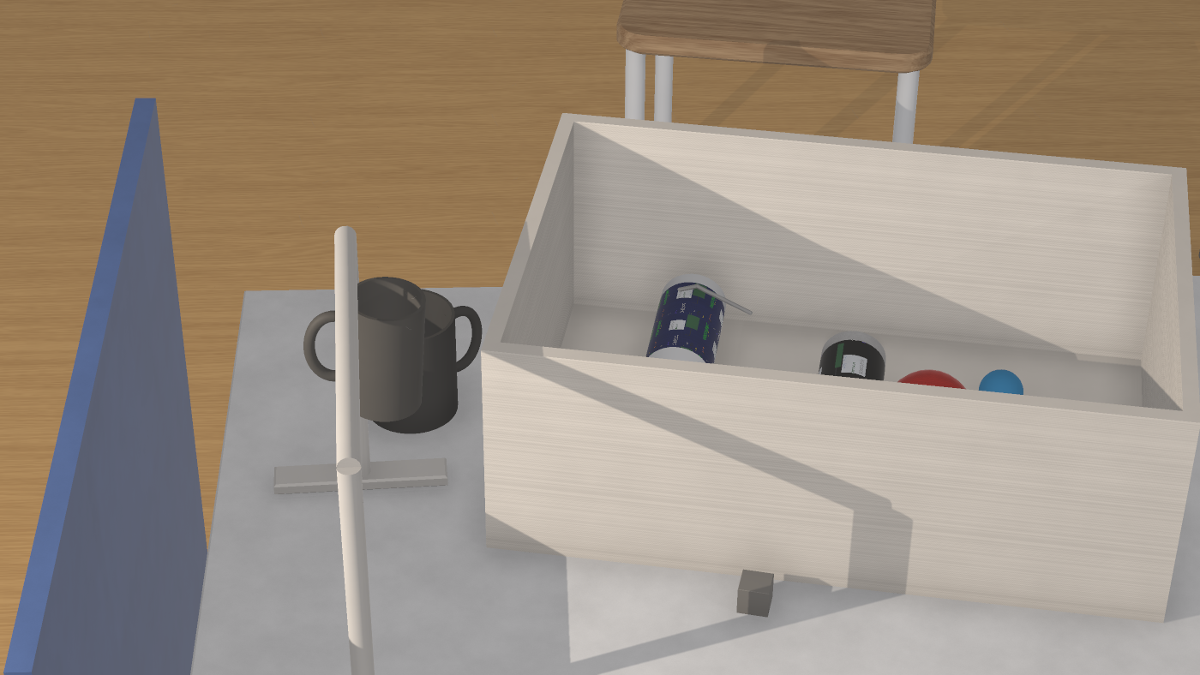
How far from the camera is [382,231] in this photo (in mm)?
3845

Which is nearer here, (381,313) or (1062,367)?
(381,313)

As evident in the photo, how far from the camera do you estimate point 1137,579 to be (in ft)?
6.973

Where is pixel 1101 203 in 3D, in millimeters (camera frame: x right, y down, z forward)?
(479, -128, 2362)

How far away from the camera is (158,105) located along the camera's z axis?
4.153 metres

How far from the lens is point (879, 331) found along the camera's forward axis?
98.01 inches

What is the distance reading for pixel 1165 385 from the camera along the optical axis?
2.198 metres

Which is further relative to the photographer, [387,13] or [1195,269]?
[387,13]

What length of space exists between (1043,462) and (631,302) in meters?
0.580

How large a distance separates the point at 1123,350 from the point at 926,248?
0.742ft

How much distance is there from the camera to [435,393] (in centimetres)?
234.1

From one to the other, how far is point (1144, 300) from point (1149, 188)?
0.128 meters

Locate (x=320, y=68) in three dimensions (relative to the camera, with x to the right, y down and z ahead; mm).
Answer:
(-482, -463, 4258)

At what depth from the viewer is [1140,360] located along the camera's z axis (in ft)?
8.063

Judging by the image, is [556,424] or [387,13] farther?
[387,13]

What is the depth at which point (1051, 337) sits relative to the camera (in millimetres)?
2460

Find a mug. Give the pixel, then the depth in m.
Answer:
(382, 348), 2.087 m

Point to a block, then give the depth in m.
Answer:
(755,593), 2.138 m

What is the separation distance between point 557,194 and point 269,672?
0.546 meters
